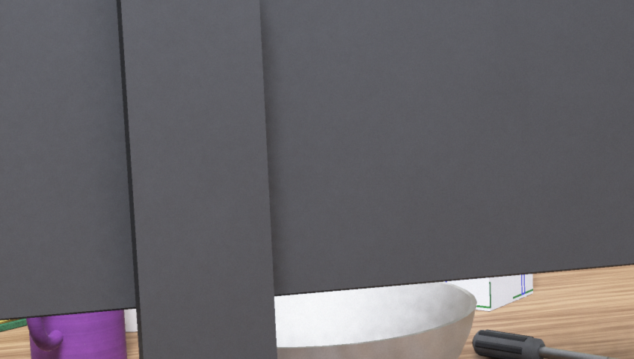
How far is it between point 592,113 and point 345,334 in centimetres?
36.3

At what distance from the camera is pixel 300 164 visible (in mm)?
671

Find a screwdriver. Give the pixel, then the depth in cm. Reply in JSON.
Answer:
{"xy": [521, 347], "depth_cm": 103.2}

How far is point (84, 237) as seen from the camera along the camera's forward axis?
65.7 centimetres

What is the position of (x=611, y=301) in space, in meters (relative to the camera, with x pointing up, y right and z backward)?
(-0.092, 0.225, -1.203)

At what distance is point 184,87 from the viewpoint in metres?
0.630

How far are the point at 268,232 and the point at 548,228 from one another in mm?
132

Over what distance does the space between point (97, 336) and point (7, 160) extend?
0.425 metres

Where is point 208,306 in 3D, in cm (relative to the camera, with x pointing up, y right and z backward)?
(-5.2, -4.4, -64.4)

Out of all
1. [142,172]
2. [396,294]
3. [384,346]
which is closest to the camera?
[142,172]

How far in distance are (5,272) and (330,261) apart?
5.39 inches

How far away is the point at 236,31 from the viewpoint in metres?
0.631

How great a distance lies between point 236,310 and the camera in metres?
0.647

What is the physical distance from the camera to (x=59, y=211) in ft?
2.144

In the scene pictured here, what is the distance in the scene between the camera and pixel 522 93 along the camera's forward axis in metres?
0.686

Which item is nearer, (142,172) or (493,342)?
(142,172)

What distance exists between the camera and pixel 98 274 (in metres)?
0.660

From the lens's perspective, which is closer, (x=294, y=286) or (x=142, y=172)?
(x=142, y=172)
